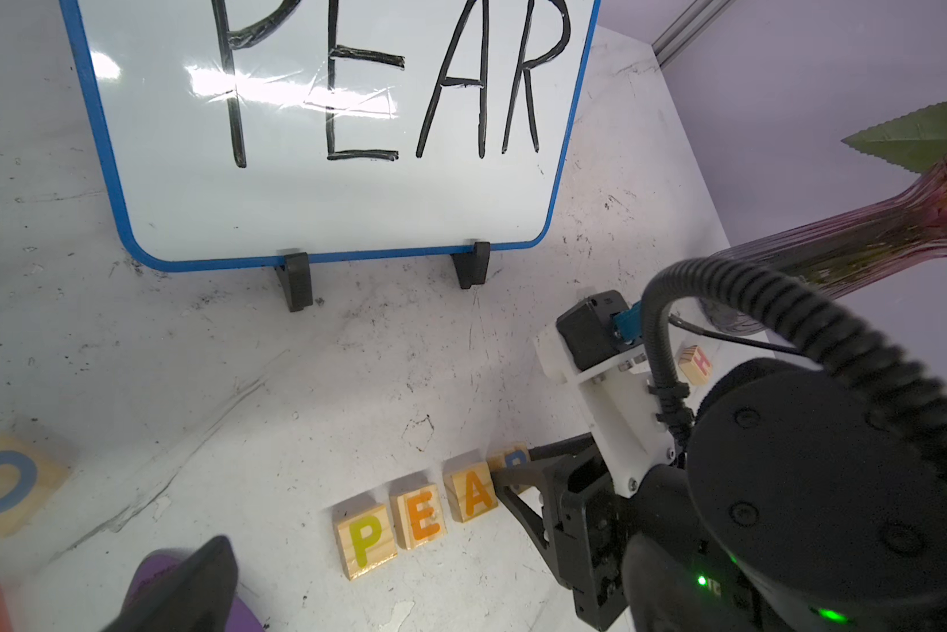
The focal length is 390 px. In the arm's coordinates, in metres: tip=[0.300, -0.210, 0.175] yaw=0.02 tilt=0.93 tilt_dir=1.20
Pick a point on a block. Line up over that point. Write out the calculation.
Block: pixel (365, 535)
Going straight down, the gripper lands at: (316, 524)
Offset right in the image ≈ 0.026 m
Offset up in the image ≈ -0.006 m
Image right, in the arm's axes = (cos(yaw), sin(yaw)) = (cos(0.02), sin(0.02)) = (1.000, 0.020)
Image up, in the arm's axes = (-sin(yaw), cos(yaw)) = (-0.020, 1.000)
Move = offset right × image right + offset up × image up = 0.026 × (1.000, 0.020) + (-0.006) × (-0.020, 1.000) = (0.026, -0.005) m
New position = tip + move = (0.300, -0.210) + (0.026, -0.005) = (0.326, -0.215) m
Distance to move = √(0.026² + (-0.005)²) = 0.026 m
Lined up to begin with (within 0.02 m)? 0.026 ≥ 0.02, so no
